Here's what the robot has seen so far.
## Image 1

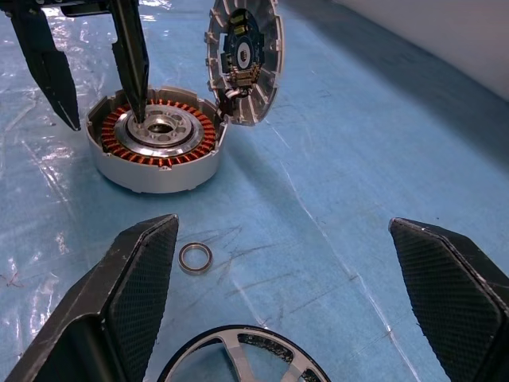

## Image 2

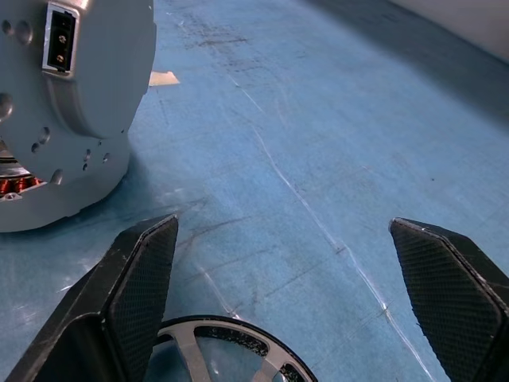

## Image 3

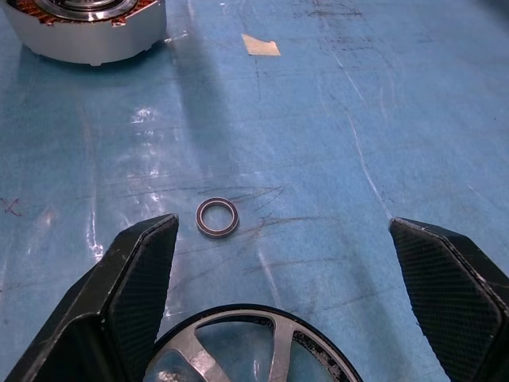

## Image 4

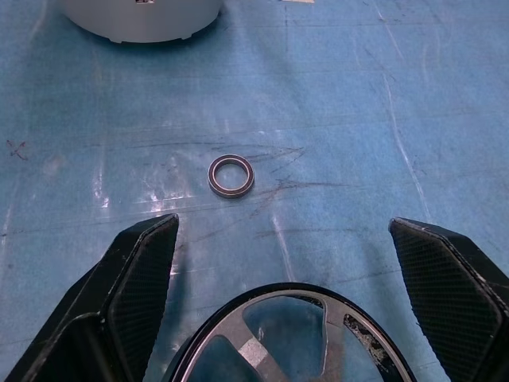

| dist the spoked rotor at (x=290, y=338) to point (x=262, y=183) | 6 cm |
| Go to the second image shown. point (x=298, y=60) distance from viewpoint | 31 cm |
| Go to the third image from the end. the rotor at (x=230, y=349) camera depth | 13 cm |
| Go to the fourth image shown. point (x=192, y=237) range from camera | 13 cm |
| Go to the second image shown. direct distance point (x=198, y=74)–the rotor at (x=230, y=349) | 21 cm |
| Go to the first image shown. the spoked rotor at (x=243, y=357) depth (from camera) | 14 cm |
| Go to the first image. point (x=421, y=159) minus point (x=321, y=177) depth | 5 cm |
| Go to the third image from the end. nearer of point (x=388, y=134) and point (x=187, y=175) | point (x=187, y=175) |
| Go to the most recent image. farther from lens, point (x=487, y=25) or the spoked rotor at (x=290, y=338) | point (x=487, y=25) |
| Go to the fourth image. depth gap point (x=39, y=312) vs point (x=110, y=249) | 3 cm |
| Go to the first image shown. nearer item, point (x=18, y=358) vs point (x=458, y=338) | point (x=458, y=338) |
